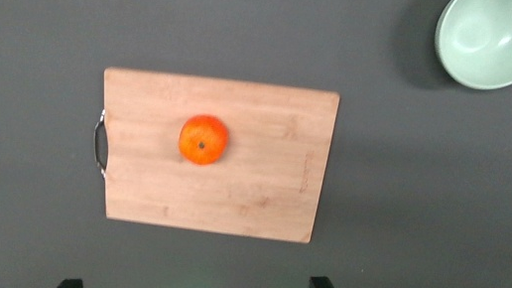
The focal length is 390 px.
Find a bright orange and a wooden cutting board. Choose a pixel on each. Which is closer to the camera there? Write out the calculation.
Bright orange: at (202, 143), depth: about 51.0 cm
Wooden cutting board: at (260, 192), depth: about 58.6 cm
Compare the depths: 51.0 < 58.6
Answer: bright orange
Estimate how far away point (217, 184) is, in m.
0.587
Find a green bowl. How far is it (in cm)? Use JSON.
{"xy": [487, 28], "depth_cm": 49.2}
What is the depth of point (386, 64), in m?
0.520
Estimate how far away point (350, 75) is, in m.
0.529
